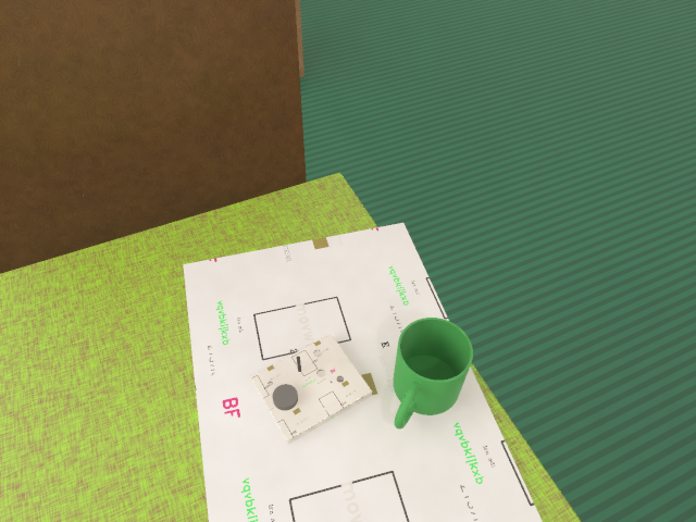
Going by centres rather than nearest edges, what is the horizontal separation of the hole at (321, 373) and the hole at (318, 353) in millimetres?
Around 26 millimeters.
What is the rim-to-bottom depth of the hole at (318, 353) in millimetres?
Around 3 millimeters.
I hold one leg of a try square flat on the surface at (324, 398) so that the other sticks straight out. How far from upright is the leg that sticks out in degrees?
Around 0°.
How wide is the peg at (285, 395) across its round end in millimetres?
Around 27 millimeters.
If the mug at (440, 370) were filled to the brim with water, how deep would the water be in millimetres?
Around 73 millimeters.
